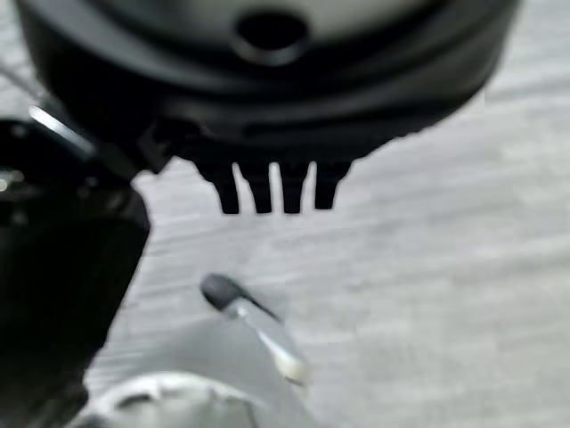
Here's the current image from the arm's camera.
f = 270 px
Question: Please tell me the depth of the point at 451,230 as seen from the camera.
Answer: 54.1 cm

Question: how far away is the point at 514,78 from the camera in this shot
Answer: 56.7 cm

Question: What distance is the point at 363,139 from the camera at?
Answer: 6.6 cm

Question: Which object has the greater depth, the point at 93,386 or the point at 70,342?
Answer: The point at 93,386

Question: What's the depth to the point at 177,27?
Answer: 4.1 cm

